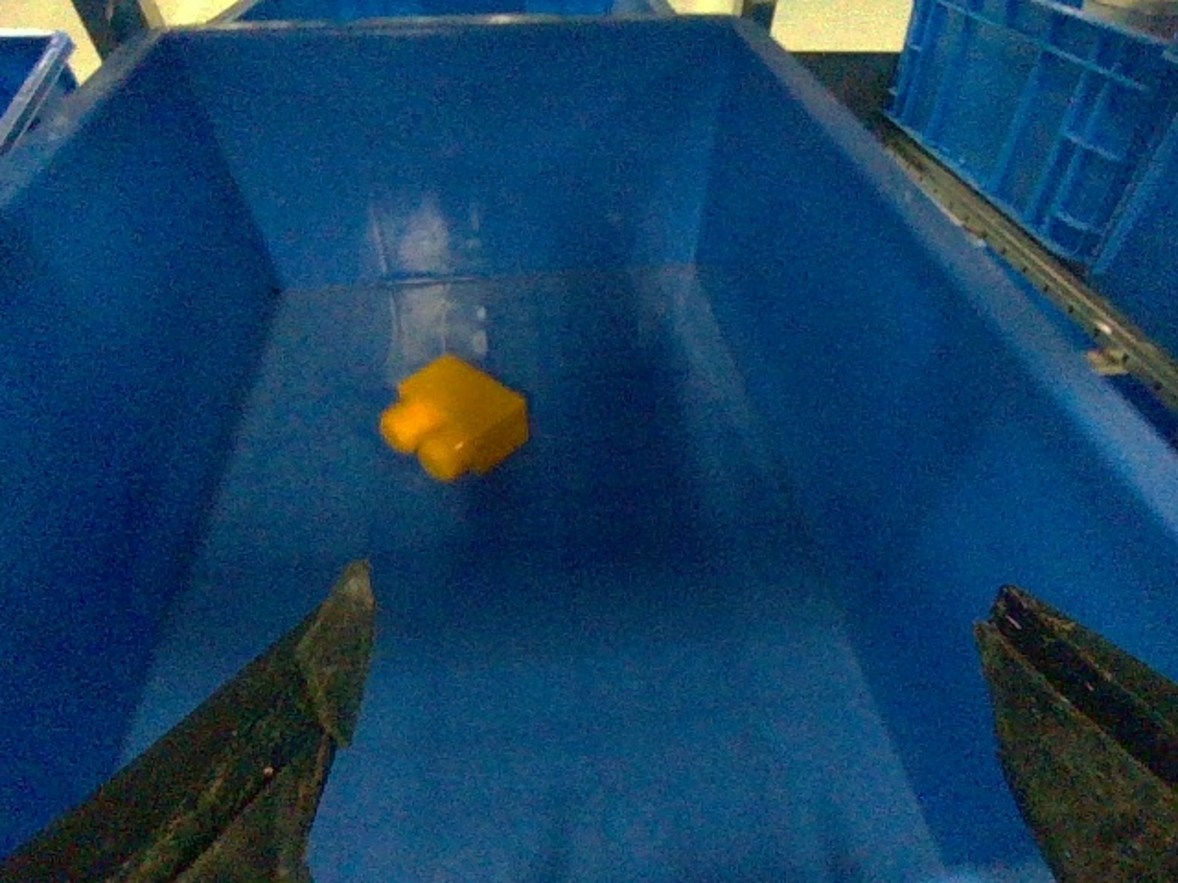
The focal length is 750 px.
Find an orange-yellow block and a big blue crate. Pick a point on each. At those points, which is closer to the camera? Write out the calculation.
Orange-yellow block: pixel (455, 418), depth ≈ 39.1 cm
Big blue crate: pixel (1044, 102), depth ≈ 61.8 cm
Compare the depths: 39.1 < 61.8
Closer: orange-yellow block
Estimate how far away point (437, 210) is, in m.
0.504
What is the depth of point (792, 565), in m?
0.362
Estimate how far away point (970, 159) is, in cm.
73.5
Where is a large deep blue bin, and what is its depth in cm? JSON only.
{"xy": [676, 652], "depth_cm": 33.0}
